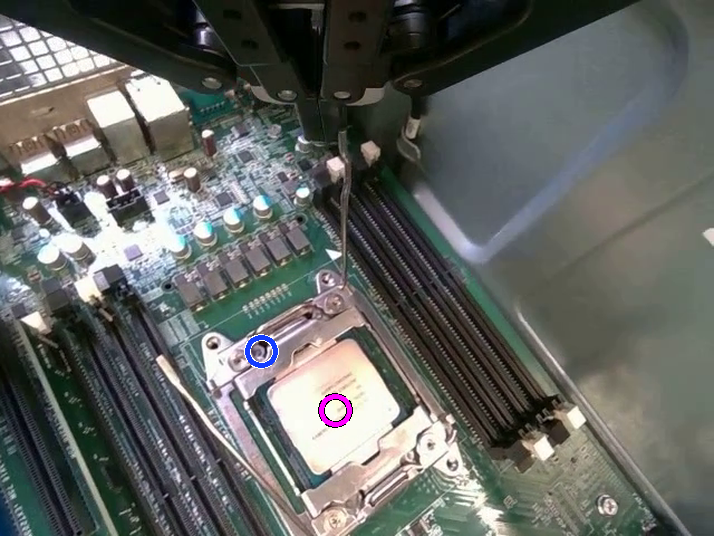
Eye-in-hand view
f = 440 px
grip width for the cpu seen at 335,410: 4.3 cm
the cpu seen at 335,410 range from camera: 17.3 cm
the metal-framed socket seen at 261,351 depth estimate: 18.2 cm
